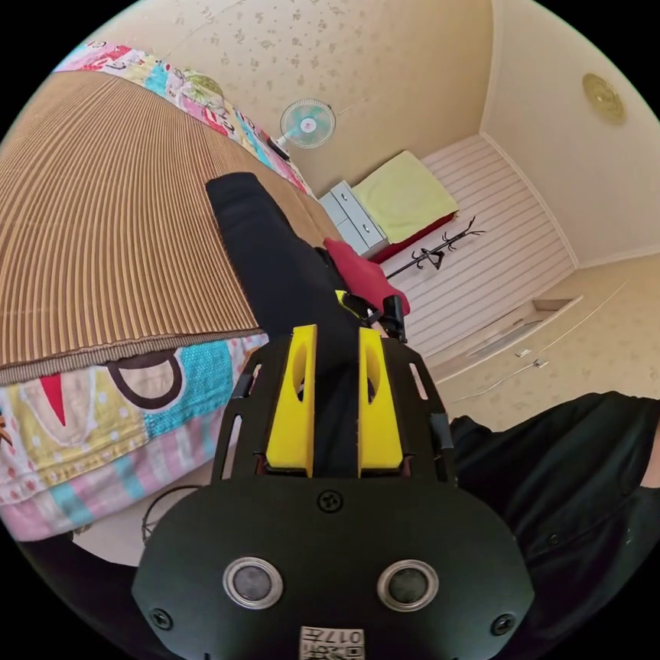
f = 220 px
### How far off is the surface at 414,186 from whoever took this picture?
8.3 feet

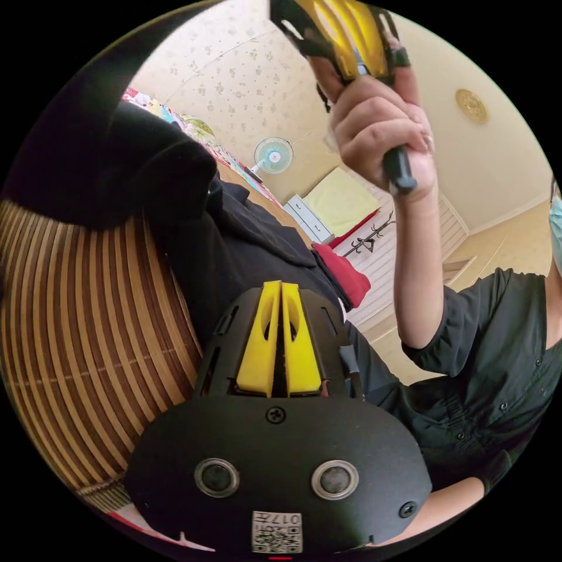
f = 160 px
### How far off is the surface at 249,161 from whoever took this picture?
6.0 feet

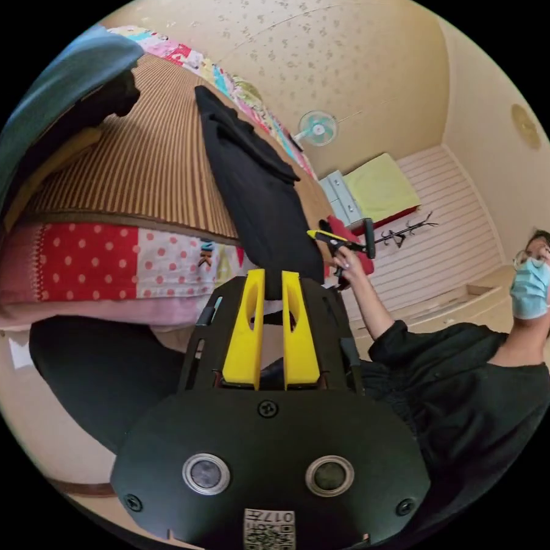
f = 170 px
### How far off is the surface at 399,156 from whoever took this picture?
8.4 feet

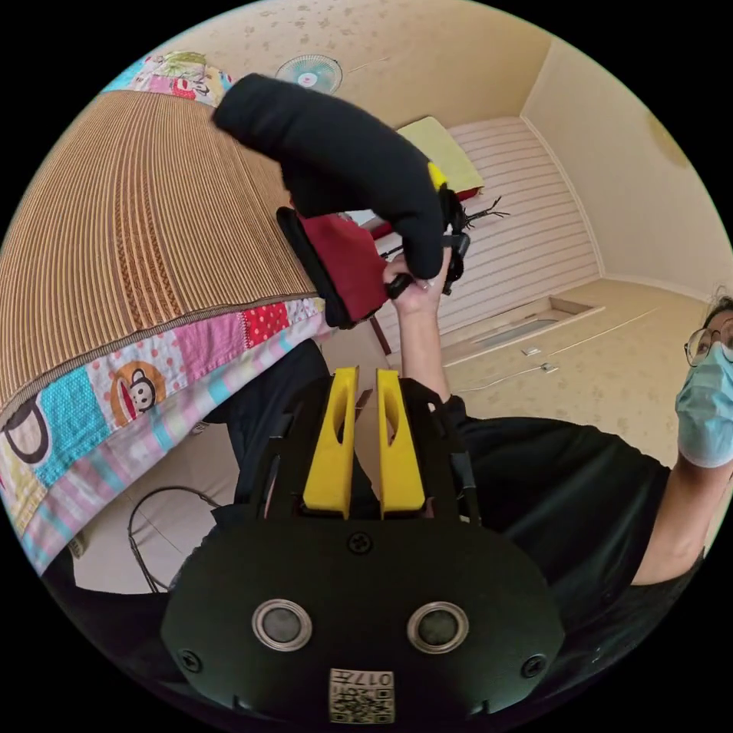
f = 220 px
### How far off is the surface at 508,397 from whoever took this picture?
3.9 feet

